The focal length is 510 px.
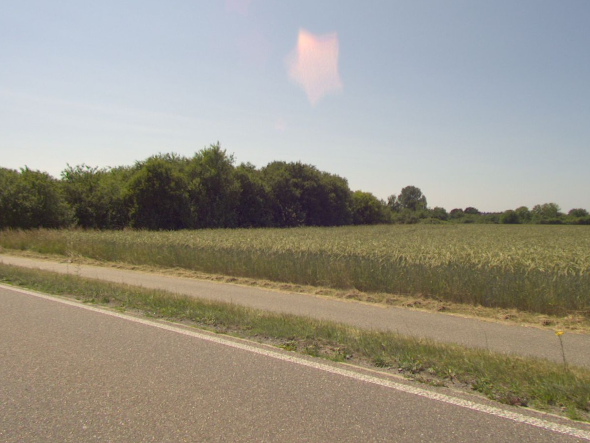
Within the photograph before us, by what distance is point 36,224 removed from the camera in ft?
111

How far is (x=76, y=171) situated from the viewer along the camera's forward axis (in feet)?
137

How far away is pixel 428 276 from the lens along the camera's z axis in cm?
1230

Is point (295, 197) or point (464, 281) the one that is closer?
point (464, 281)

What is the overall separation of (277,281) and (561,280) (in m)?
7.64

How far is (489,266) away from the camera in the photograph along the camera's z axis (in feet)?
37.3

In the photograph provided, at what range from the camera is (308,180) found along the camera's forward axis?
174ft

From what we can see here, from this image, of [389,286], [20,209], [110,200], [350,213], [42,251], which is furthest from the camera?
[350,213]

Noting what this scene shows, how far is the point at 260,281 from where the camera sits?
15333mm

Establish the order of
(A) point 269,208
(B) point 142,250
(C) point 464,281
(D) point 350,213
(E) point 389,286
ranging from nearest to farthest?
1. (C) point 464,281
2. (E) point 389,286
3. (B) point 142,250
4. (A) point 269,208
5. (D) point 350,213

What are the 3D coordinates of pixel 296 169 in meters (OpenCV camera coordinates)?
(0.16, -5.32, 53.72)

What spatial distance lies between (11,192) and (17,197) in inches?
21.0

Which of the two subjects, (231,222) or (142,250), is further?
(231,222)

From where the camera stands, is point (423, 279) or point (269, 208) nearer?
point (423, 279)

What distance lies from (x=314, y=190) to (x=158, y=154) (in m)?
16.5

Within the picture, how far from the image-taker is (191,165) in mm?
45935

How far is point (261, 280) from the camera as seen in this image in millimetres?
15576

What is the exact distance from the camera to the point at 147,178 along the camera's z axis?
41657 mm

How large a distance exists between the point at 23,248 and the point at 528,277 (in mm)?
24687

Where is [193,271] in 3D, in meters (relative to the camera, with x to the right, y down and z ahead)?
(-3.48, 1.66, 17.79)

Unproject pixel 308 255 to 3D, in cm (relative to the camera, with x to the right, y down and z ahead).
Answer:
(40, 94, 1478)

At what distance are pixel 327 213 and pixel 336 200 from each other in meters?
1.70

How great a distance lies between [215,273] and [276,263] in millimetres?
2568
